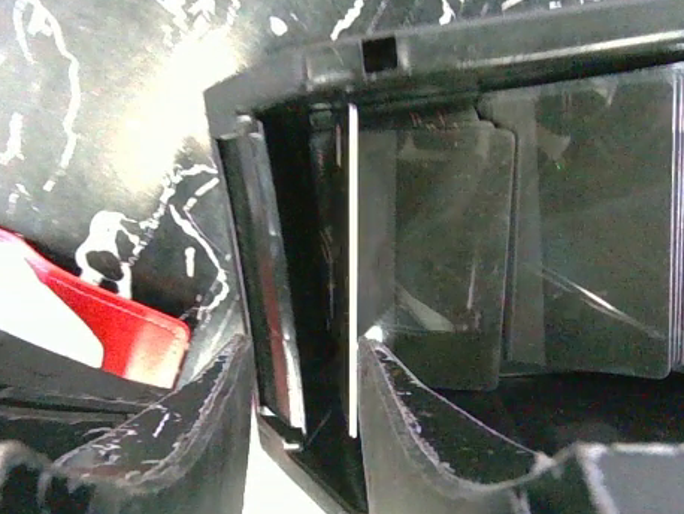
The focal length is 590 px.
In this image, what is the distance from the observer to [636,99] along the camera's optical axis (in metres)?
0.164

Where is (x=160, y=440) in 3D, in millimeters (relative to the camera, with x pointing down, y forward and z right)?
(26, 81, -26)

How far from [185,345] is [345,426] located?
0.071 m

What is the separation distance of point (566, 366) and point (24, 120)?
211 mm

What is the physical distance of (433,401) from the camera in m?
0.099

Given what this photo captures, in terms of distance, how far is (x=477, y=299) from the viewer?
0.623ft

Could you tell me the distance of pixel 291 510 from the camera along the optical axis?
238 millimetres

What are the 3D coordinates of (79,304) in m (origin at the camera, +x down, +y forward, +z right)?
(0.018, 0.212, -0.098)

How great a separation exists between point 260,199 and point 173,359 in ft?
0.279

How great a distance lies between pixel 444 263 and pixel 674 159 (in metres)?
0.070

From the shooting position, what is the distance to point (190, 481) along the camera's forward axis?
6.7cm

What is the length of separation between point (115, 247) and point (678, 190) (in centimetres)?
18.9

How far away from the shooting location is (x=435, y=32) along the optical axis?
11.5 centimetres

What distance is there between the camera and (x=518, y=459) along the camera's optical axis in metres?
0.072

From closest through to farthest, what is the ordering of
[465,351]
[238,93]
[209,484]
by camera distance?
1. [209,484]
2. [238,93]
3. [465,351]

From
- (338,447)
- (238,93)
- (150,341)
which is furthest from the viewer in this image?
(150,341)

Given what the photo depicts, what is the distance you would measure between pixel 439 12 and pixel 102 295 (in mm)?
152

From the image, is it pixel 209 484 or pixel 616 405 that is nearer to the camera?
pixel 209 484

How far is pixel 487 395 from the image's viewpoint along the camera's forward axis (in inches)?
7.64

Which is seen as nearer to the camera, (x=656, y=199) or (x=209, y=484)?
(x=209, y=484)

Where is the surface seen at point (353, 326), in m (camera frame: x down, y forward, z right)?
(0.021, 0.178, 0.003)

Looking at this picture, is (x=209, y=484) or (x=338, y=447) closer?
(x=209, y=484)

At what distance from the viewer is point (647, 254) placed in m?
0.172
